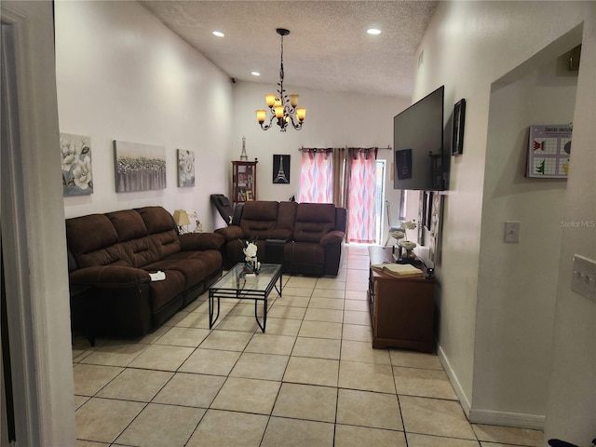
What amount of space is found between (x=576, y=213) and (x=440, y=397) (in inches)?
66.1

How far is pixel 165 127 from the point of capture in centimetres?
522

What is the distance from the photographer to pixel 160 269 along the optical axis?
12.6 feet

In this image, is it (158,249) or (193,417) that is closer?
(193,417)

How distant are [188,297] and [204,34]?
3.63 m

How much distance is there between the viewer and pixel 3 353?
1.46m

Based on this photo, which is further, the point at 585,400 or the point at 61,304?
the point at 61,304

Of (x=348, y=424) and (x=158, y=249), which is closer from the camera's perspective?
(x=348, y=424)

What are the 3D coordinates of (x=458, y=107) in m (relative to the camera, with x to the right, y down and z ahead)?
(1.11, -0.80, 2.59)

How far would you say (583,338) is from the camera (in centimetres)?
122

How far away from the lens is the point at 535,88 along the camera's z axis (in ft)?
6.47

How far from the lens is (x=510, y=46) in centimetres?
183

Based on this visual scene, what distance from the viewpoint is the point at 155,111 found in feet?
16.3

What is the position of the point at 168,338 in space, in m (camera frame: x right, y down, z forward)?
(-1.14, 1.01, 3.30)

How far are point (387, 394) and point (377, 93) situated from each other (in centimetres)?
625

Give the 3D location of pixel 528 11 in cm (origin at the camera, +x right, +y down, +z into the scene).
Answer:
(102, -94, 167)

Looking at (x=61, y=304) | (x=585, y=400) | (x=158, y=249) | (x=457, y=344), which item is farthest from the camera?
(x=158, y=249)

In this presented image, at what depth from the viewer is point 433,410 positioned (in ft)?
7.65

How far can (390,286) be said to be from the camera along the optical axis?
10.1 feet

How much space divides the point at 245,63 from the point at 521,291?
583 centimetres

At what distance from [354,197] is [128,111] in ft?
15.3

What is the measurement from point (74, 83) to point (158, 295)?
6.94ft

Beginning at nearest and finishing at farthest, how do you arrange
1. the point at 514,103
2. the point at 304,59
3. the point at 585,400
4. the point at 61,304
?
the point at 585,400 → the point at 61,304 → the point at 514,103 → the point at 304,59
